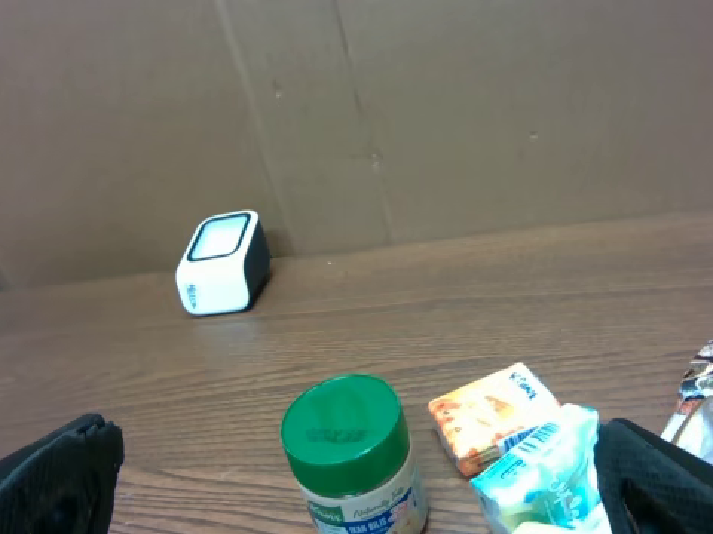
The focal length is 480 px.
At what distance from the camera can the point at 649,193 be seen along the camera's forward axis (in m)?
0.54

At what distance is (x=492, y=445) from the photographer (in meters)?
0.29

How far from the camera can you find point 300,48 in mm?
568

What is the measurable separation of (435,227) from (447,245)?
0.03 metres

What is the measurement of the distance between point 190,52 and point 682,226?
0.61 m

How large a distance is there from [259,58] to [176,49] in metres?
0.12

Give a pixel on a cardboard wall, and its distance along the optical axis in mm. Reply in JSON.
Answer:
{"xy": [492, 120], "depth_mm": 550}

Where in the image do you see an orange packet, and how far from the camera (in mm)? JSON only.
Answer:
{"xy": [493, 413], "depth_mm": 305}

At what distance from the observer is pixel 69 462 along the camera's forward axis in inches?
3.04

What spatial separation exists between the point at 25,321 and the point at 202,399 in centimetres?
46.4

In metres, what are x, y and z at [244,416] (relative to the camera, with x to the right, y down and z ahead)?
(-0.094, 0.125, 0.405)

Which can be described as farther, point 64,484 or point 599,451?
point 599,451

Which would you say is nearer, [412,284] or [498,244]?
[412,284]

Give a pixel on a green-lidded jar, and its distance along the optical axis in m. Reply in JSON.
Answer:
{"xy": [346, 454], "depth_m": 0.230}

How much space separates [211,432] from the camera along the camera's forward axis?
0.40 meters

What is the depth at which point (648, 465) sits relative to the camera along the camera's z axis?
8.0 centimetres

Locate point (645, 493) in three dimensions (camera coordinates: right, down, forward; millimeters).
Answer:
(49, 39, 80)

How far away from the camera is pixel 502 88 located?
53.0 cm

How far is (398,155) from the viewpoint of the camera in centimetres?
59.8

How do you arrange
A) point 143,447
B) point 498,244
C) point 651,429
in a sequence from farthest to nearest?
point 498,244
point 143,447
point 651,429

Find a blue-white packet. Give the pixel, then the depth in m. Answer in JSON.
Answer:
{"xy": [541, 473], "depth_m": 0.234}
